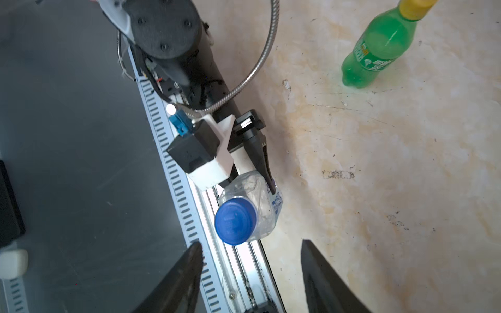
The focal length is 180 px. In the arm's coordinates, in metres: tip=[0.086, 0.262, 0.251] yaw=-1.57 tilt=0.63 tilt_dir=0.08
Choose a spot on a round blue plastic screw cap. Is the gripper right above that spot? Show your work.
Round blue plastic screw cap: pixel (235, 221)
Going straight down, the gripper lands at: (256, 232)
Gap right in the image ~ -0.016 m
Gap up in the image ~ 0.009 m
Image right, in the arm's axes = (cos(yaw), sin(yaw)) = (cos(-1.57), sin(-1.57)) = (0.001, -1.000)
Image up, in the arm's axes = (-sin(yaw), cos(yaw)) = (1.000, 0.001)
Move = gap right * image right + gap up * image up = -0.016 * (0.001, -1.000) + 0.009 * (1.000, 0.001) = (0.009, 0.016) m
Target = tip + move = (0.086, 0.262) + (0.009, 0.016) = (0.095, 0.278) m
Distance to move = sqrt(0.009**2 + 0.016**2) = 0.018 m
Lined up (within 0.02 m)? 0.018 < 0.02, so yes
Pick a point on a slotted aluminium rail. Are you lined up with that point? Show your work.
Slotted aluminium rail: pixel (174, 174)
Going straight down, the gripper lands at: (256, 232)
Gap right in the image ~ -0.175 m
Gap up in the image ~ 0.054 m
Image right, in the arm's axes = (cos(yaw), sin(yaw)) = (cos(-1.57), sin(-1.57)) = (0.001, -1.000)
Image up, in the arm's axes = (-sin(yaw), cos(yaw)) = (1.000, 0.001)
Move = gap right * image right + gap up * image up = -0.175 * (0.001, -1.000) + 0.054 * (1.000, 0.001) = (0.054, 0.175) m
Target = tip + move = (0.086, 0.262) + (0.054, 0.175) = (0.140, 0.437) m
Distance to move = sqrt(0.054**2 + 0.175**2) = 0.183 m
Lined up (within 0.02 m)? 0.183 >= 0.02, so no
